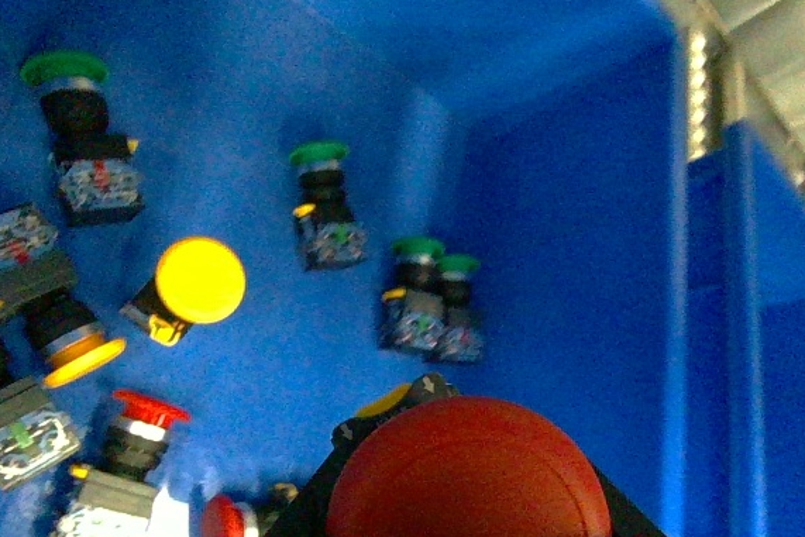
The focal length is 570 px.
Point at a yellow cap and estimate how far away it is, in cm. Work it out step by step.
Position in the image: (199, 278)
Edge pixels: (155, 280), (244, 280)
Apparent size = 244 − 155 = 89 px
True size ≈ 3.5 cm
Distance from the camera = focal length × true size ÷ apparent size = 570 × 3.5 ÷ 89 = 22.4 cm
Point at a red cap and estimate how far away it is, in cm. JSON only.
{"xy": [222, 520], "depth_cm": 26.5}
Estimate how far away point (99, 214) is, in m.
0.258
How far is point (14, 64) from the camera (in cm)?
25.8
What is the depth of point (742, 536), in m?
0.337
